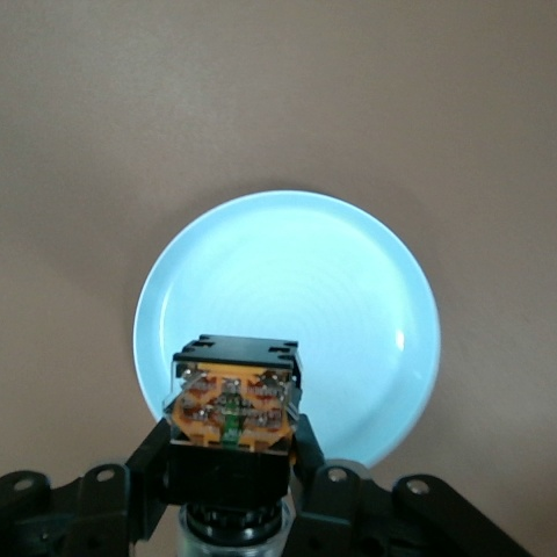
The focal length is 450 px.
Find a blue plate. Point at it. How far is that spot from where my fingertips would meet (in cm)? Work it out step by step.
Where the fingertips would meet: at (234, 453), depth ≈ 16.4 cm
Blue plate: at (294, 266), depth ≈ 27.9 cm
Forward = object depth - fingertip depth = 27.9 - 16.4 = 11.5 cm
Right of the fingertips ≈ 3.0 cm
Down from the fingertips ≈ -7.3 cm
Distance = √(forward² + right² + down²) = √(11.5² + 3.0² + (-7.3)²) = 13.9 cm
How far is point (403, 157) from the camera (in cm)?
27.6
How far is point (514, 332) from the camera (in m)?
0.290
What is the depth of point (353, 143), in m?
0.275
